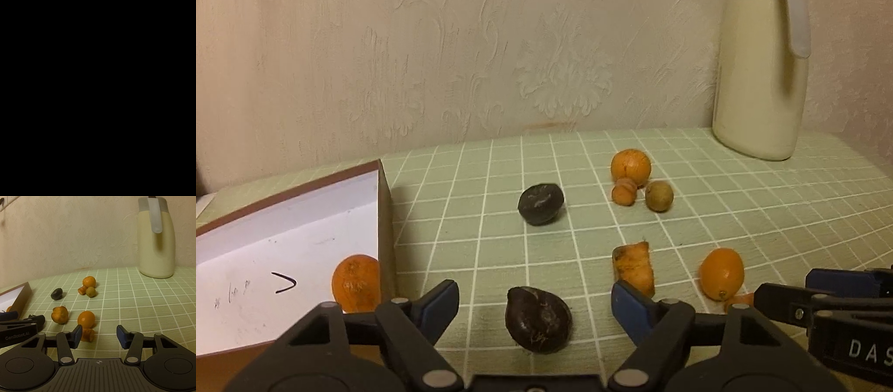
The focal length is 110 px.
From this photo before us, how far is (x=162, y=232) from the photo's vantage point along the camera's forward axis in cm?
23.5

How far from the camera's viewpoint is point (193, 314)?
173mm

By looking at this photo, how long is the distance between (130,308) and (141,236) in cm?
22.3

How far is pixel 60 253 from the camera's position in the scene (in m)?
0.455

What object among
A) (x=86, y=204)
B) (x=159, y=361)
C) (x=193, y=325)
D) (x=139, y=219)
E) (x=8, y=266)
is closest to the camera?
(x=159, y=361)

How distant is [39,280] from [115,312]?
0.412 m

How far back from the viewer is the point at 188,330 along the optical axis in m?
0.147

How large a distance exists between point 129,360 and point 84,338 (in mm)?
127

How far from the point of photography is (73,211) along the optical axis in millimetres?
349

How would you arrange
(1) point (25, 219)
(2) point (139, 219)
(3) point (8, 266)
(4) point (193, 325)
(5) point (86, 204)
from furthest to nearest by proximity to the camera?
1. (3) point (8, 266)
2. (1) point (25, 219)
3. (5) point (86, 204)
4. (2) point (139, 219)
5. (4) point (193, 325)

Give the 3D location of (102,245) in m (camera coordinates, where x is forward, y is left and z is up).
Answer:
(0.420, -0.017, 0.194)

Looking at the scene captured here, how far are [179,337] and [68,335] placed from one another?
6.92 inches

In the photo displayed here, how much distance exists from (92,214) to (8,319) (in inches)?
16.92

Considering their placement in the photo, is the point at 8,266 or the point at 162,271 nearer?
the point at 162,271

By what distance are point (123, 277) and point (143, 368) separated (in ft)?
1.091

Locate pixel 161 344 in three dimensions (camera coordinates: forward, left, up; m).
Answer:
(0.067, -0.046, -0.036)

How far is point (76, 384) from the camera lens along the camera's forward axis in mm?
37

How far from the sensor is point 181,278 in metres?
0.302

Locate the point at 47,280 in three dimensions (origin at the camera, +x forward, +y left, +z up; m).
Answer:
(0.453, 0.221, 0.060)

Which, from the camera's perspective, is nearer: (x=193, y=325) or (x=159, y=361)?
(x=159, y=361)

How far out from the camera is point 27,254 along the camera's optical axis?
0.464 meters

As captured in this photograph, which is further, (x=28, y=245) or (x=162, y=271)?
(x=28, y=245)

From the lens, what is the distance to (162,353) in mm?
56
